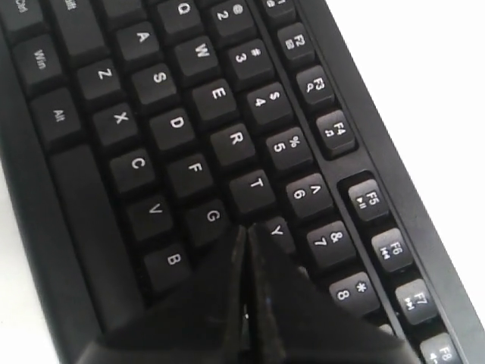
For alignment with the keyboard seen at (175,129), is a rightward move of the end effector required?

No

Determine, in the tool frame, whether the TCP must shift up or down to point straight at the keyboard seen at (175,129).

Up

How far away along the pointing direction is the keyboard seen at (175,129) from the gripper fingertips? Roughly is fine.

Around 3 centimeters

